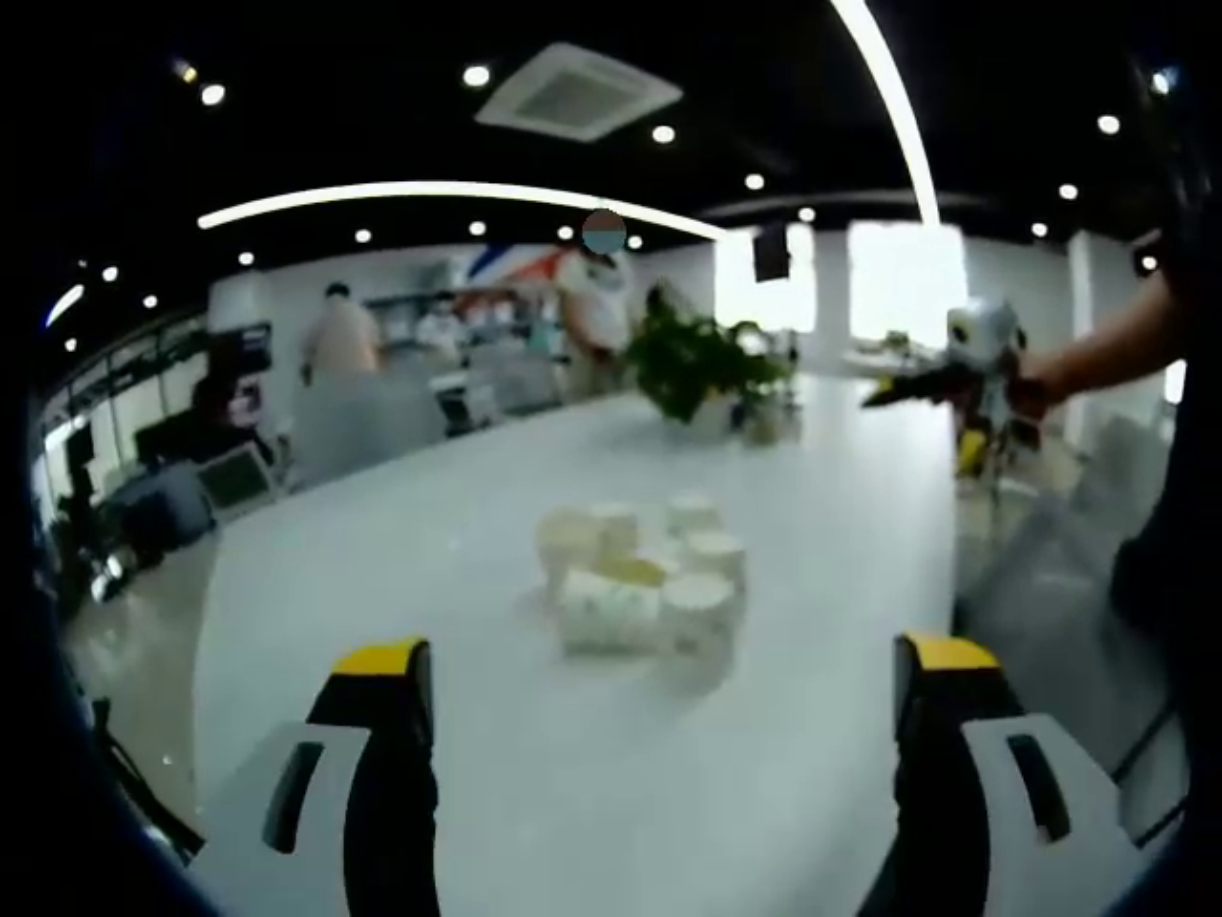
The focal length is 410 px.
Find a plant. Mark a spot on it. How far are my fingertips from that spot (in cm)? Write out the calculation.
Where the fingertips would meet: at (645, 627), depth ≈ 12.4 cm
Plant: at (684, 358), depth ≈ 78.2 cm
Forward = object depth - fingertip depth = 78.2 - 12.4 = 65.8 cm
Right of the fingertips ≈ 6.4 cm
Down from the fingertips ≈ -27.2 cm
Straight-line distance = √(forward² + right² + down²) = √(65.8² + 6.4² + (-27.2)²) = 71.5 cm
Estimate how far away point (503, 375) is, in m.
2.49
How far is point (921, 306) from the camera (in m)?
3.85
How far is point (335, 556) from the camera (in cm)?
47.9
